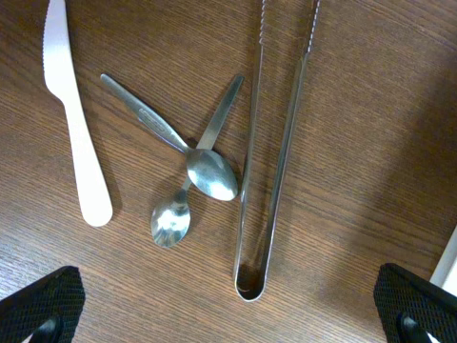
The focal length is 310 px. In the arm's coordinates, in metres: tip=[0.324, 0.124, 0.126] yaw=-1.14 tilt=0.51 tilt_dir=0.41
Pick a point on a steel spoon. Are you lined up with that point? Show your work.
Steel spoon: at (209, 171)
Where the gripper would land: (227, 227)
Gap right in the picture ≈ -0.013 m
Gap up in the picture ≈ 0.041 m
Picture right, in the arm's axes = (cos(yaw), sin(yaw)) = (cos(-1.14), sin(-1.14)) = (0.418, -0.909)
Picture up, in the arm's axes = (-sin(yaw), cos(yaw)) = (0.909, 0.418)
Move = gap right × picture right + gap up × picture up = -0.013 × (0.418, -0.909) + 0.041 × (0.909, 0.418) = (0.032, 0.029) m
Goal = tip + move = (0.324, 0.124) + (0.032, 0.029) = (0.356, 0.153) m
Distance to move = √(0.032² + 0.029²) = 0.043 m
Lined up (within 0.02 m)? 0.043 ≥ 0.02, so no
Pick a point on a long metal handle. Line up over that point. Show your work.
Long metal handle: at (149, 117)
Where the gripper would land: (227, 227)
Gap right in the picture ≈ -0.059 m
Gap up in the picture ≈ 0.081 m
Picture right, in the arm's axes = (cos(yaw), sin(yaw)) = (cos(-1.14), sin(-1.14)) = (0.418, -0.909)
Picture up, in the arm's axes = (-sin(yaw), cos(yaw)) = (0.909, 0.418)
Move = gap right × picture right + gap up × picture up = -0.059 × (0.418, -0.909) + 0.081 × (0.909, 0.418) = (0.049, 0.087) m
Goal = tip + move = (0.324, 0.124) + (0.049, 0.087) = (0.373, 0.211) m
Distance to move = √(0.049² + 0.087²) = 0.100 m
Lined up before the move (within 0.02 m)? 0.100 ≥ 0.02, so no
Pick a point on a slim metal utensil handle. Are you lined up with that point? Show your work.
Slim metal utensil handle: at (250, 294)
Where the gripper would land: (227, 227)
Gap right in the picture ≈ 0.018 m
Gap up in the picture ≈ -0.050 m
Picture right, in the arm's axes = (cos(yaw), sin(yaw)) = (cos(-1.14), sin(-1.14)) = (0.418, -0.909)
Picture up, in the arm's axes = (-sin(yaw), cos(yaw)) = (0.909, 0.418)
Move = gap right × picture right + gap up × picture up = 0.018 × (0.418, -0.909) + (-0.050) × (0.909, 0.418) = (-0.038, -0.037) m
Goal = tip + move = (0.324, 0.124) + (-0.038, -0.037) = (0.286, 0.087) m
Distance to move = √((-0.038)² + (-0.037)²) = 0.053 m
Lined up (within 0.02 m)? 0.053 ≥ 0.02, so no
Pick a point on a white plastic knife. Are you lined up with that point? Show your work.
White plastic knife: at (60, 79)
Where the gripper would land: (227, 227)
Gap right in the picture ≈ -0.123 m
Gap up in the picture ≈ 0.108 m
Picture right, in the arm's axes = (cos(yaw), sin(yaw)) = (cos(-1.14), sin(-1.14)) = (0.418, -0.909)
Picture up, in the arm's axes = (-sin(yaw), cos(yaw)) = (0.909, 0.418)
Move = gap right × picture right + gap up × picture up = -0.123 × (0.418, -0.909) + 0.108 × (0.909, 0.418) = (0.047, 0.157) m
Goal = tip + move = (0.324, 0.124) + (0.047, 0.157) = (0.371, 0.281) m
Distance to move = √(0.047² + 0.157²) = 0.164 m
Lined up (within 0.02 m)? 0.164 ≥ 0.02, so no
